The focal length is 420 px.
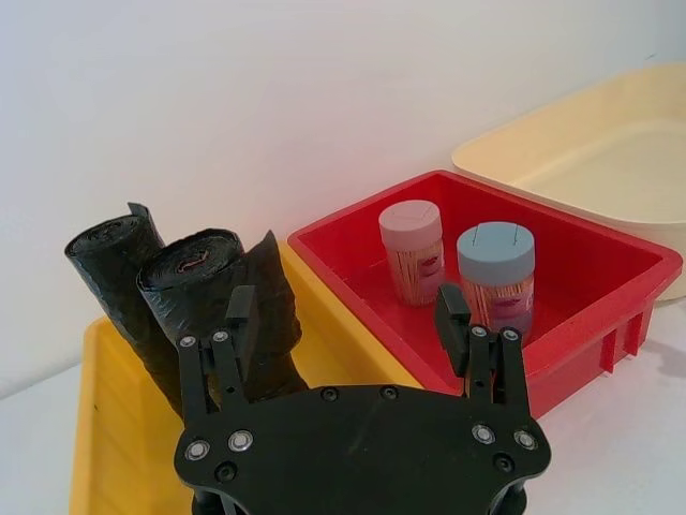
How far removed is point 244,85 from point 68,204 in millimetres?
193

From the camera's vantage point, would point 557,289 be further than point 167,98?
No

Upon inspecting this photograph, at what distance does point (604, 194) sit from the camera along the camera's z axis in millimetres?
453

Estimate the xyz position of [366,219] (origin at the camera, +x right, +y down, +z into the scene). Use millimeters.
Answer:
(22, -42, 413)

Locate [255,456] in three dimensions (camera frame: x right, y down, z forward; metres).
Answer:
(-0.020, 0.044, 0.096)

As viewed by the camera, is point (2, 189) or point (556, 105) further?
point (556, 105)

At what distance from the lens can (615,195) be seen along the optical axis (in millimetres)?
445

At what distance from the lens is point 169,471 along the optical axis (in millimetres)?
289

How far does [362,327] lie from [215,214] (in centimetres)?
24.0

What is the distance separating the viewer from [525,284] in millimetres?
278

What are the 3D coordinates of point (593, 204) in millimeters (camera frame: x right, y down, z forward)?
(263, -61, 442)

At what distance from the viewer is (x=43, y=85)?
0.333 m

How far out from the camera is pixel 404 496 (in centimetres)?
8.8

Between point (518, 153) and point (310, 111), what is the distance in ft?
0.815

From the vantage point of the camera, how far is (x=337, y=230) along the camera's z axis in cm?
40.3

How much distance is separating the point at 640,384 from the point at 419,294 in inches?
6.46

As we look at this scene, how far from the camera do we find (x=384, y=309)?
1.238ft

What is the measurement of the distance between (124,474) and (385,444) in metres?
0.234

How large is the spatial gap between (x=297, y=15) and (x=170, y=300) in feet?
1.097

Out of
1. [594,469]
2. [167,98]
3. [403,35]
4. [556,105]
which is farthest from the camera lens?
[556,105]

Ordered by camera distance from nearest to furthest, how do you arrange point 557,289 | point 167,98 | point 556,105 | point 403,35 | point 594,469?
1. point 594,469
2. point 557,289
3. point 167,98
4. point 403,35
5. point 556,105

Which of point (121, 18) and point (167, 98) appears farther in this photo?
point (167, 98)

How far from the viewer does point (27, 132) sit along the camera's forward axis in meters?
0.340
